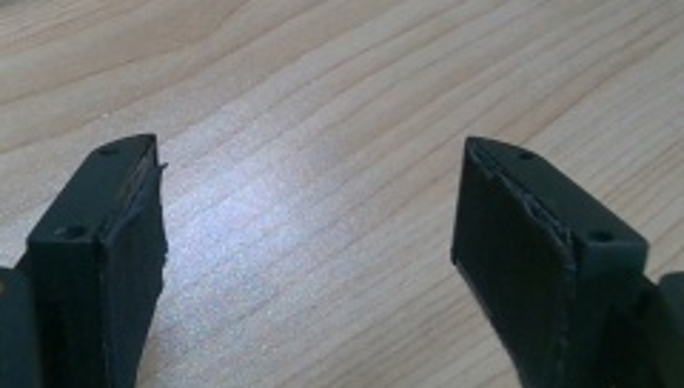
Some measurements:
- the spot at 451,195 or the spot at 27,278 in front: the spot at 27,278
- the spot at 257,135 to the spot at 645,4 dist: 0.144 m
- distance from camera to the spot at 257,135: 0.153 m
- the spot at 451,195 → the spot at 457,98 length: 0.031 m
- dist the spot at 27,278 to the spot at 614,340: 0.075 m
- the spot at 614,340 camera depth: 0.084 m
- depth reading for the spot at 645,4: 0.216 m
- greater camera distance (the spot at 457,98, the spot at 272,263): the spot at 457,98
